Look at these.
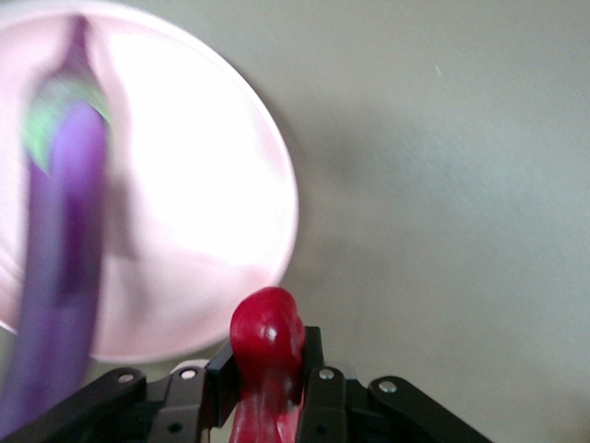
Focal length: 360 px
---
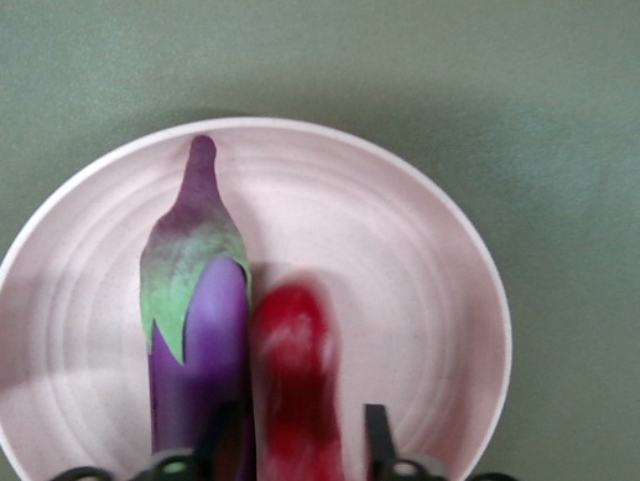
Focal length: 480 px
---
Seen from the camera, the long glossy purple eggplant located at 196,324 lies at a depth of 153 mm.
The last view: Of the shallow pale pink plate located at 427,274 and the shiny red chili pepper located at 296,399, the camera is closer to the shiny red chili pepper.
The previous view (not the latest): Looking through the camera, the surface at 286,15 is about 196 mm away.
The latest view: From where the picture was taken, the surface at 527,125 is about 192 mm away.
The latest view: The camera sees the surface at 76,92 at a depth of 175 mm.
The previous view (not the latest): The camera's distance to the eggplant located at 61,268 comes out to 178 mm.
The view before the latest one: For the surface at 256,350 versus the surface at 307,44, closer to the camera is the surface at 256,350.
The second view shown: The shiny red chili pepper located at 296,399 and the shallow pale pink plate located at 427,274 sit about 72 mm from each other.
